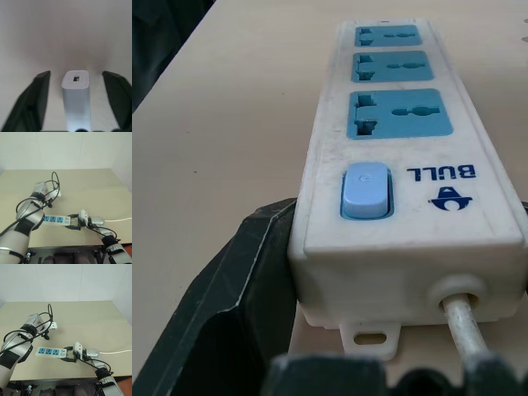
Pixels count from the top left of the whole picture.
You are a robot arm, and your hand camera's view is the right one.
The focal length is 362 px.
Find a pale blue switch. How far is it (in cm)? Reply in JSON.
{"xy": [365, 189], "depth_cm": 8.3}
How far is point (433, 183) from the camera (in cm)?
8.9
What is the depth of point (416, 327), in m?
0.10
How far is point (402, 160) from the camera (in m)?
0.10
